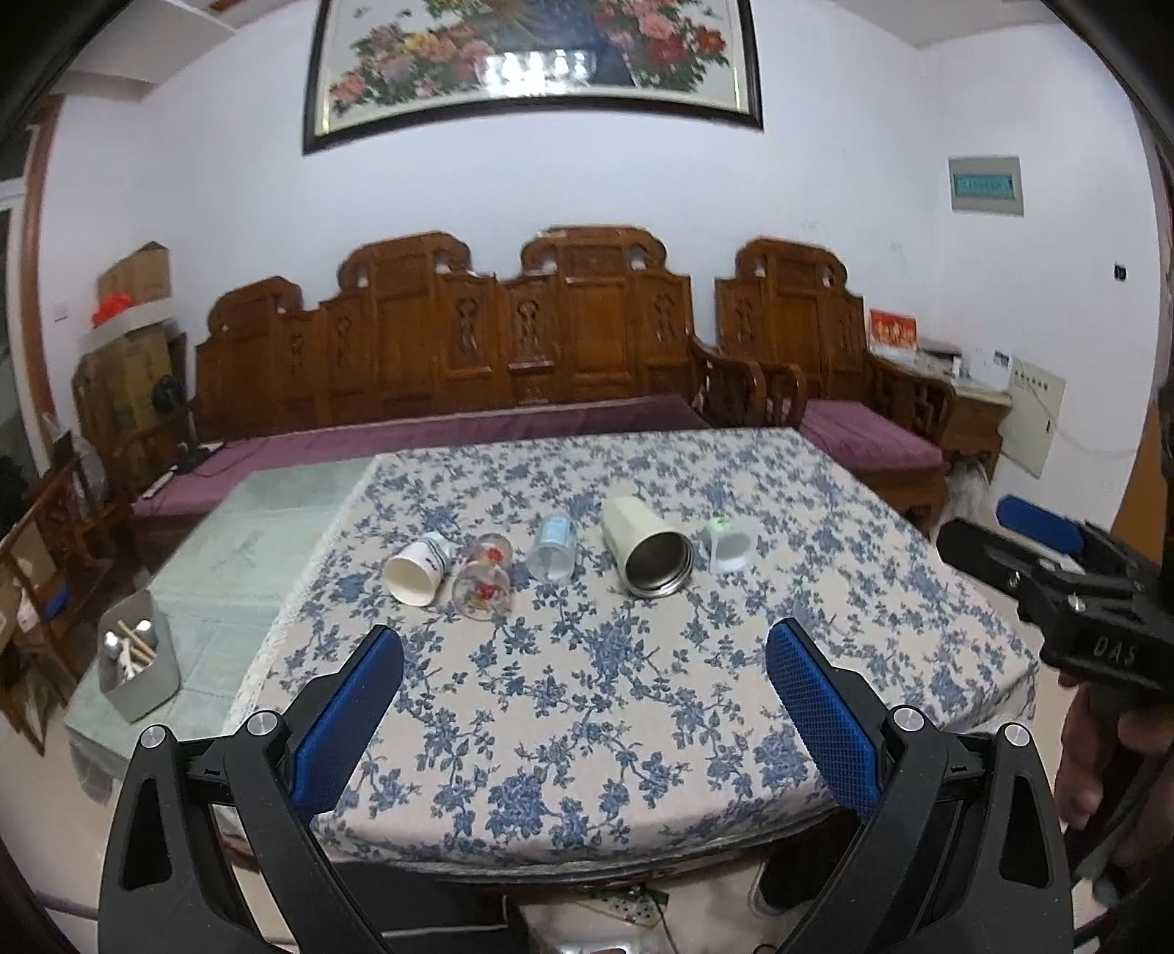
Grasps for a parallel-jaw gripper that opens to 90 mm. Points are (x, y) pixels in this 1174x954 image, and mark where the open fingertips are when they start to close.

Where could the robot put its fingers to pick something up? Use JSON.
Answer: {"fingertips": [[455, 572], [525, 572]]}

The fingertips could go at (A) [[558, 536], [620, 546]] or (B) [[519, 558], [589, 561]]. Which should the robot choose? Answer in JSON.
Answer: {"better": "B", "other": "finger_hits_object"}

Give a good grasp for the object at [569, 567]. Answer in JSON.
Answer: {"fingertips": [[524, 548], [588, 553]]}

